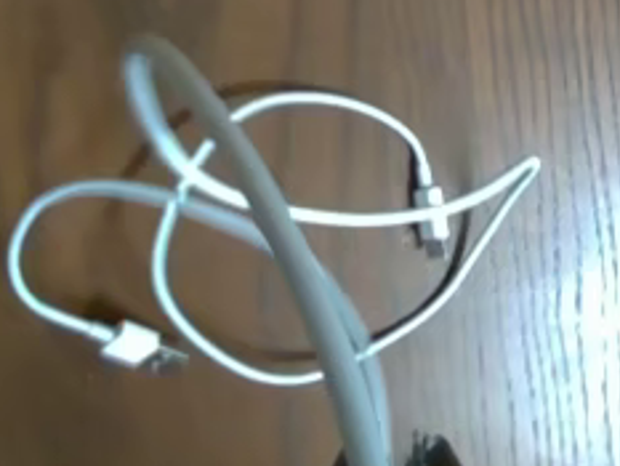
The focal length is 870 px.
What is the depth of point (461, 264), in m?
0.296
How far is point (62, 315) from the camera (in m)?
0.282
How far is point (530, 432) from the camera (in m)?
0.312
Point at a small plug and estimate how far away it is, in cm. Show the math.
Position in the image: (134, 350)
Opposite edges: (112, 338), (186, 363)
Span in the image = √((186 - 112)² + (363 - 338)²) = 78 px
Physical span ≈ 2.5 cm
Depth = focal length × physical span / span in the image = 870 × 2.5 / 78 = 27.9 cm
